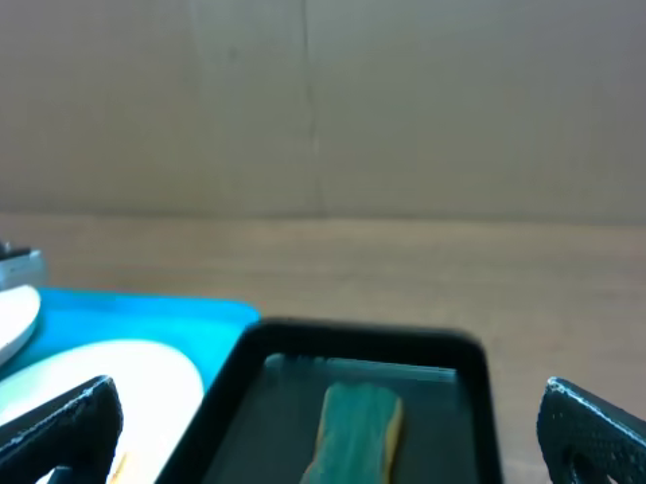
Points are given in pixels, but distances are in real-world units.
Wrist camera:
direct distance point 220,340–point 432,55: 41.0 centimetres
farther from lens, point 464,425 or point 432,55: Point 432,55
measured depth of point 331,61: 55.5 centimetres
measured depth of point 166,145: 66.1 centimetres
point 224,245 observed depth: 60.9 centimetres
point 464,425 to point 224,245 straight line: 40.6 centimetres
